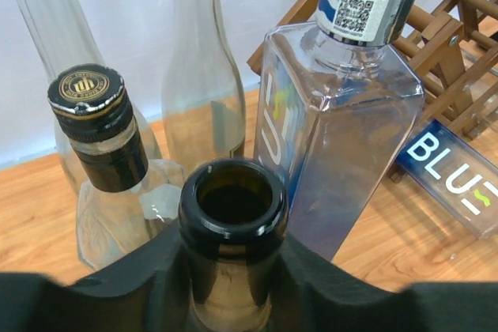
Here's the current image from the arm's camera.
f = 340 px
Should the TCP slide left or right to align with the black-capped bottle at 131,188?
Hmm, left.

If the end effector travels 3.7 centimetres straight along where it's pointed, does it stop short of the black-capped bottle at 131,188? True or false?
false

